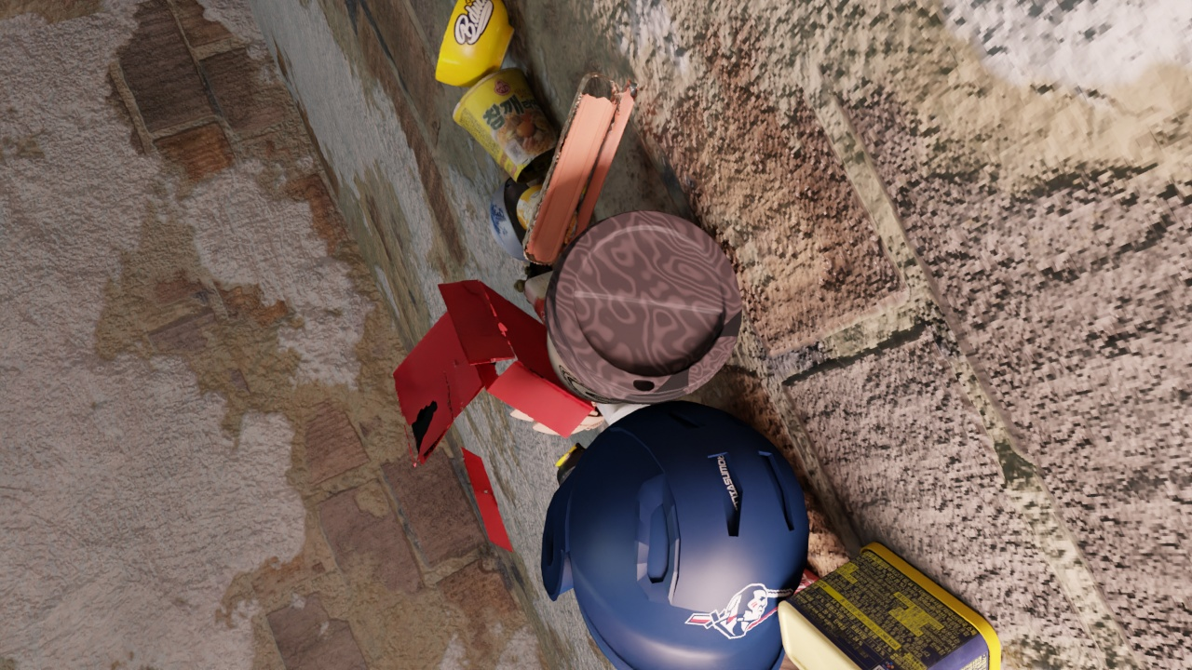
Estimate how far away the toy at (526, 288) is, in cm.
118.8
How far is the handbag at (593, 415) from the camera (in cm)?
124.4
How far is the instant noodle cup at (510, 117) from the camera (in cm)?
100.0
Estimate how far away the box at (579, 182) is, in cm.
79.5
